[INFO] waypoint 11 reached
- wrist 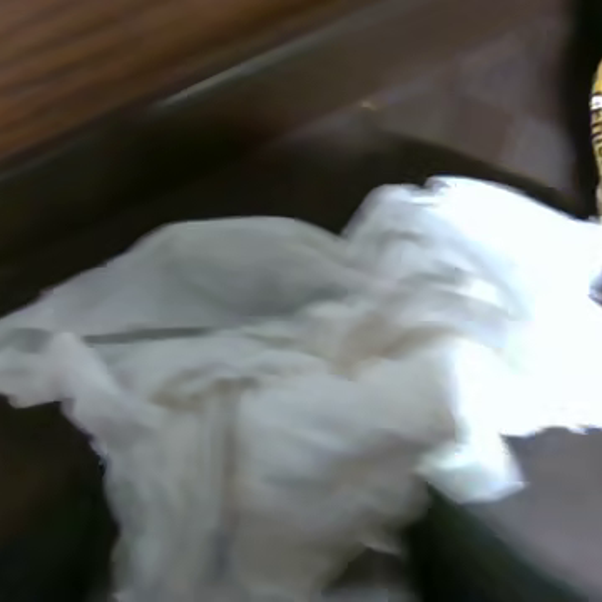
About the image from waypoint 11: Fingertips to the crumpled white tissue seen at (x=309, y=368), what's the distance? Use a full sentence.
The crumpled white tissue seen at (x=309, y=368) lies roughly 3.0 centimeters from the fingertips.
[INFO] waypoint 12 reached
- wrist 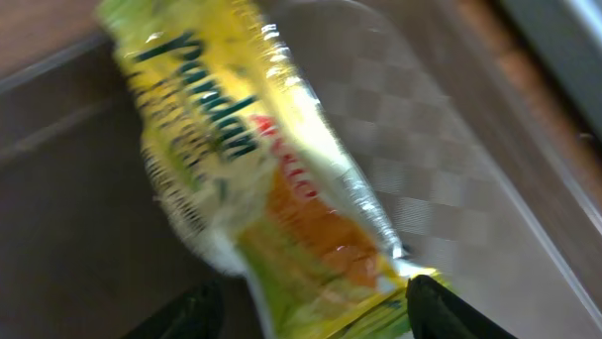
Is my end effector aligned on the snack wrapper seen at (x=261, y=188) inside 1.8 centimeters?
no
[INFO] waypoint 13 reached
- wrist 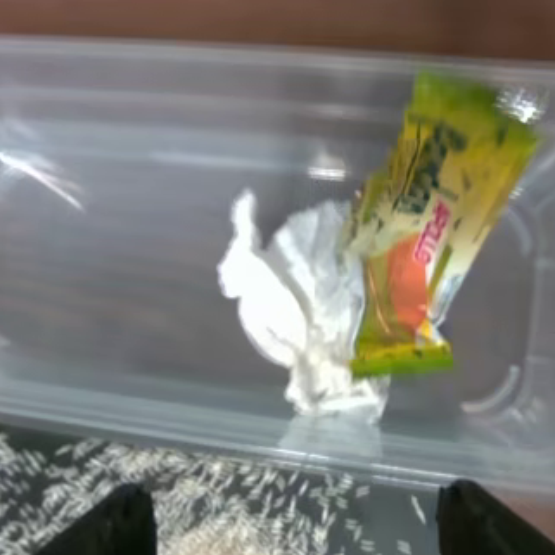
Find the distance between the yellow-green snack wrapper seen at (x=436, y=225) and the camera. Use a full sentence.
The camera sees the yellow-green snack wrapper seen at (x=436, y=225) at a depth of 22.0 centimeters.
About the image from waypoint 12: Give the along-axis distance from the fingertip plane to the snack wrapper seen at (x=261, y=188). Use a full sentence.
Depth-wise, along the approach, the snack wrapper seen at (x=261, y=188) lies in front of the fingers by 0.6 centimeters.
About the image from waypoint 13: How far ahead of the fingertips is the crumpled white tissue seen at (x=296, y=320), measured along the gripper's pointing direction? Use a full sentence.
The along-axis distance from the fingertips to the crumpled white tissue seen at (x=296, y=320) works out to 13.8 centimeters.
